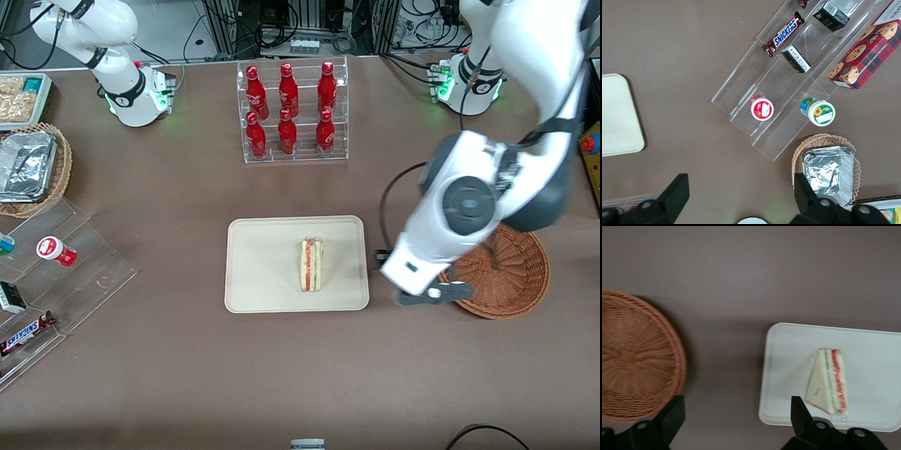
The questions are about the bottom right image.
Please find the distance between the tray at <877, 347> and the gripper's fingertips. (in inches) 16.0 in
